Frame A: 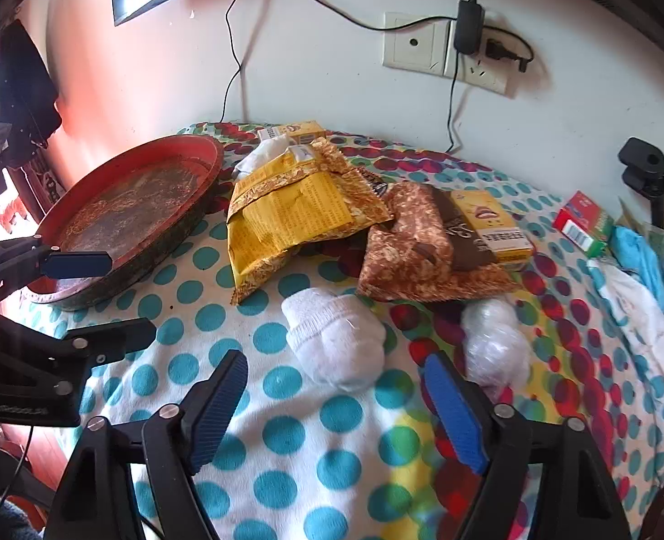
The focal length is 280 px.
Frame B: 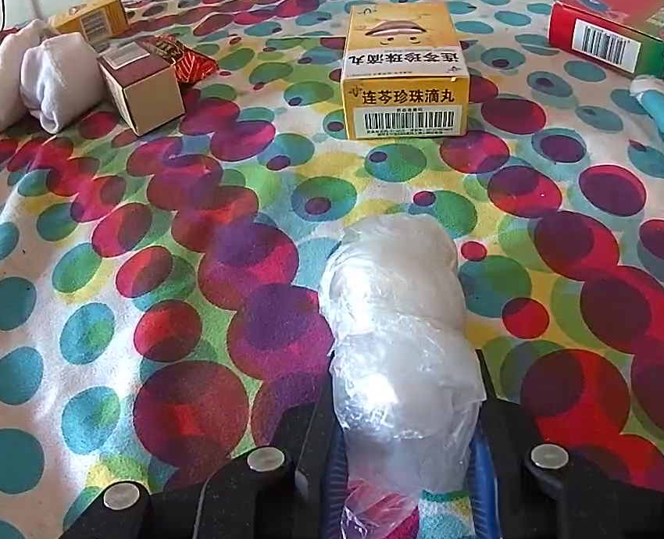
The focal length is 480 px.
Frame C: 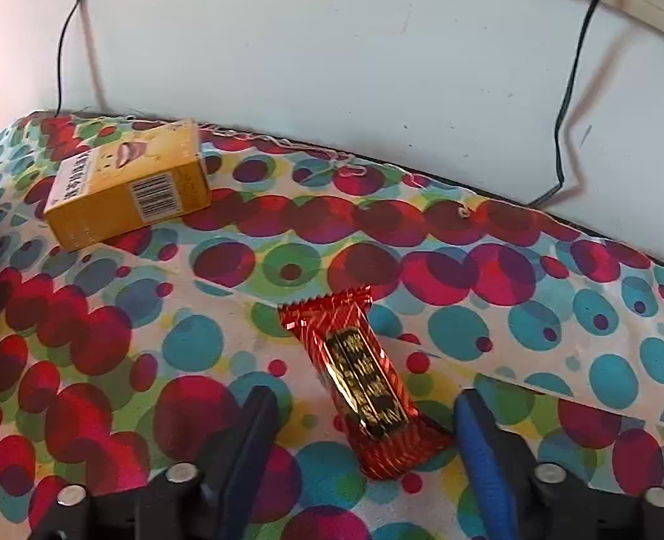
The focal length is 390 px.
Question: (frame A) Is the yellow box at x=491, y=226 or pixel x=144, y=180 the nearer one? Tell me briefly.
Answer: The yellow box at x=491, y=226 is nearer the lens.

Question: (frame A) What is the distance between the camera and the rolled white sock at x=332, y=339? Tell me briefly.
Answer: Maybe 0.142 metres.

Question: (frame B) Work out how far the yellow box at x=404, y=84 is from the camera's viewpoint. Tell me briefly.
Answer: About 0.175 metres from the camera.

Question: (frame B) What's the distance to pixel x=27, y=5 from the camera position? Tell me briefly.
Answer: 0.415 metres from the camera.

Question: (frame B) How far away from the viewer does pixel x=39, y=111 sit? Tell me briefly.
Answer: The depth is 0.241 metres.

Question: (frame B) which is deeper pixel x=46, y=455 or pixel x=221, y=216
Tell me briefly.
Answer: Pixel x=221, y=216.

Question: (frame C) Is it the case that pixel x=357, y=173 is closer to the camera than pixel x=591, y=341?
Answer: No.

